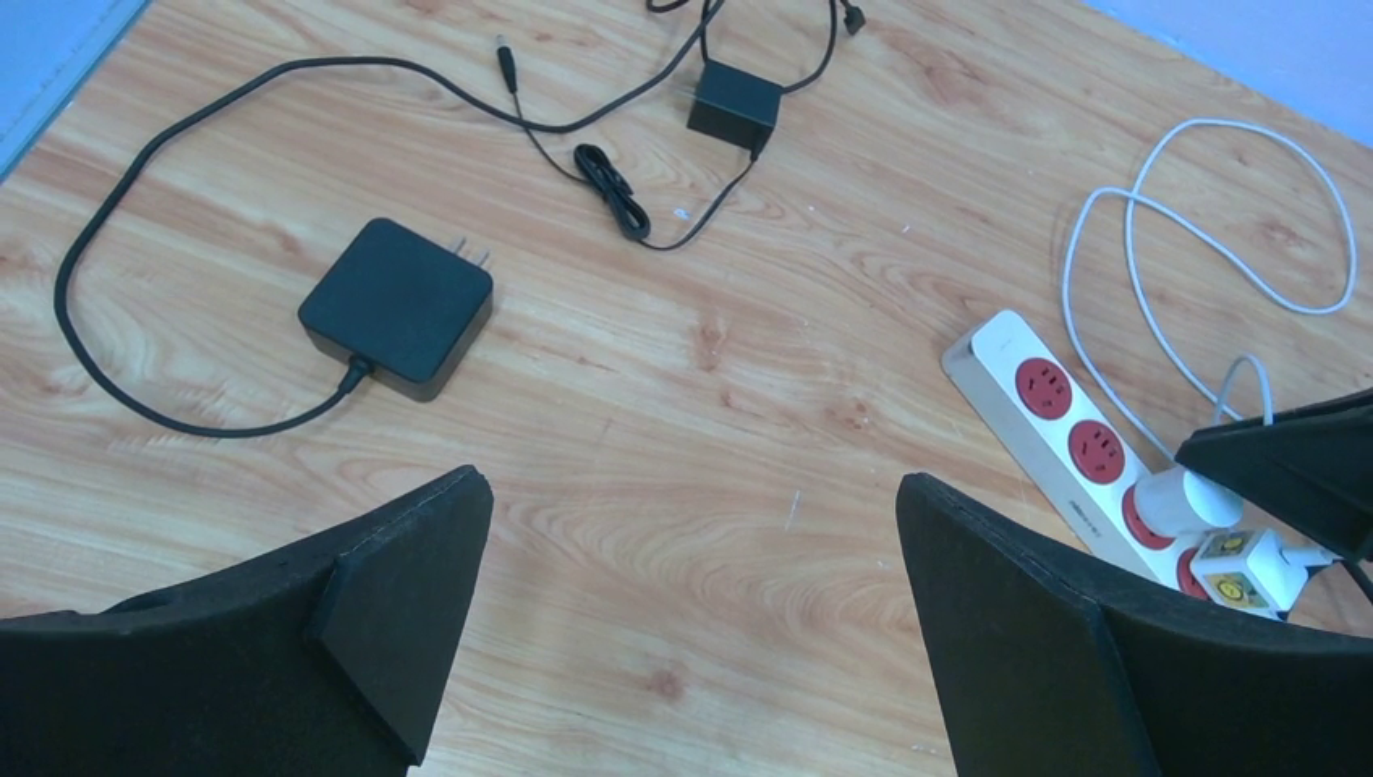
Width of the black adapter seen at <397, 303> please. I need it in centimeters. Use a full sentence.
Width-wise, the black adapter seen at <397, 303> comes in at 6.5 cm.
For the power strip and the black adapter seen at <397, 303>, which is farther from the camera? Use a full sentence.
Looking at the power strip and the black adapter seen at <397, 303>, the one further back is the power strip.
